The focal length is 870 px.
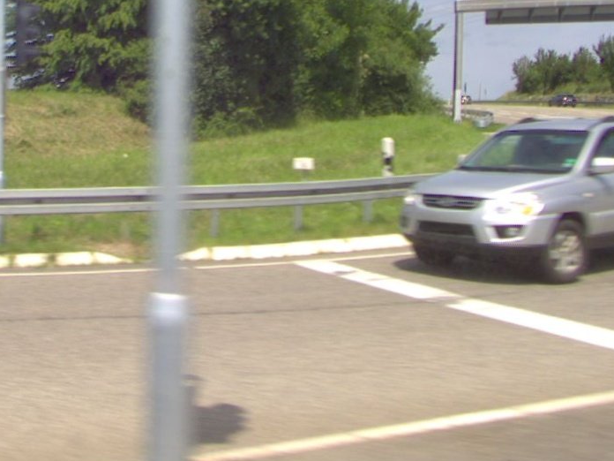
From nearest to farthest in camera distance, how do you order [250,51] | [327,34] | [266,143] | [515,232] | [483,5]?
[515,232]
[266,143]
[250,51]
[327,34]
[483,5]

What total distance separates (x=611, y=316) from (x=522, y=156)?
388 centimetres

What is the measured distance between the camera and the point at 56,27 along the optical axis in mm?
29630

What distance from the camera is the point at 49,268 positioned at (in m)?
10.3

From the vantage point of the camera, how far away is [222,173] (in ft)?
62.2

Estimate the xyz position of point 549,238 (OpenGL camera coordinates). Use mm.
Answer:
(2389, -45, -9795)

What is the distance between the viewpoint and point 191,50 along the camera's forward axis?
2.87m

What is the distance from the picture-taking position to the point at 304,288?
370 inches

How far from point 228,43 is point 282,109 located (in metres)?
7.07

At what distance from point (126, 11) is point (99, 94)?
2.80 meters

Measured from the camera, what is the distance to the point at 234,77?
2923cm

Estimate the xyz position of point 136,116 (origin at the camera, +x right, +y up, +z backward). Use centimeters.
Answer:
(-543, 351, -2738)

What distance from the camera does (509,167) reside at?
36.1ft

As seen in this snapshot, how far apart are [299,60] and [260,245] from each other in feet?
82.3

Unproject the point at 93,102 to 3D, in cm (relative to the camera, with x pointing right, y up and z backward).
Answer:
(-649, 377, -2589)

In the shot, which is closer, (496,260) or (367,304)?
(367,304)

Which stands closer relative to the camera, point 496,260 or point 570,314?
point 570,314

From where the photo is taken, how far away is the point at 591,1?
4852cm

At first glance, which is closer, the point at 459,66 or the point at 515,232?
the point at 515,232

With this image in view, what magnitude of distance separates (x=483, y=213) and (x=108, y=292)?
402 cm

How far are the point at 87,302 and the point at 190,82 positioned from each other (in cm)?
571

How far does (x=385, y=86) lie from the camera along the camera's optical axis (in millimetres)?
48472

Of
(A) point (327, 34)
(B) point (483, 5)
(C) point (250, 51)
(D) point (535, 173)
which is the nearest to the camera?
(D) point (535, 173)
